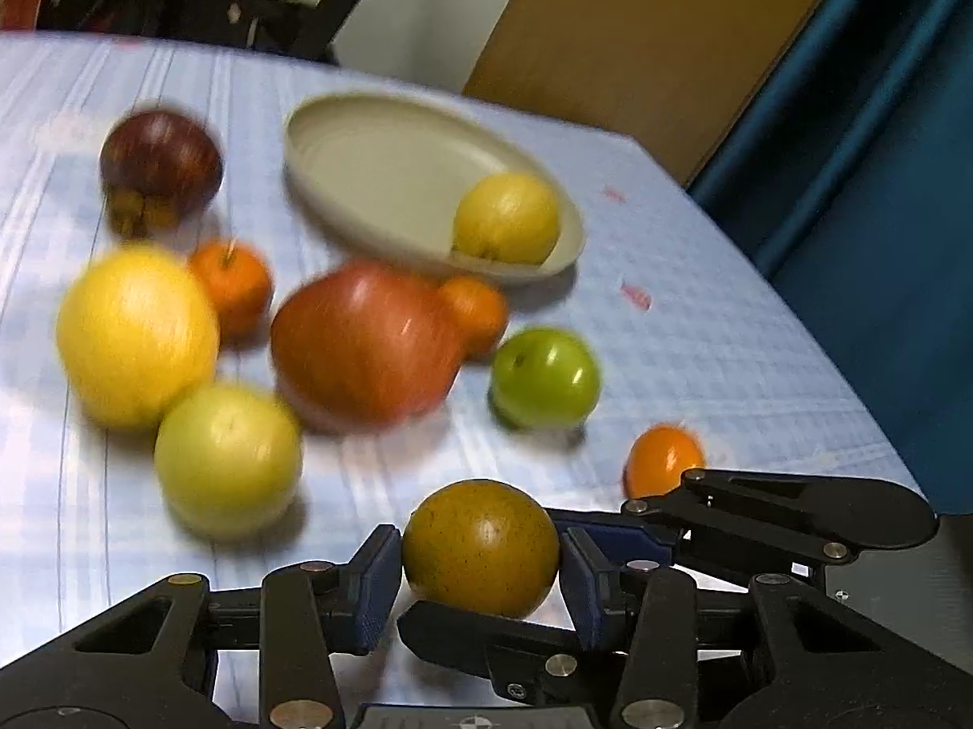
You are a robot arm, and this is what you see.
What distance separates the oval dish from the camera in inches? Roughly is fine. Don't use digits.
Thirteen inches
Work out whether the brown speckled fruit or the big red apple is the more distant one.
The big red apple
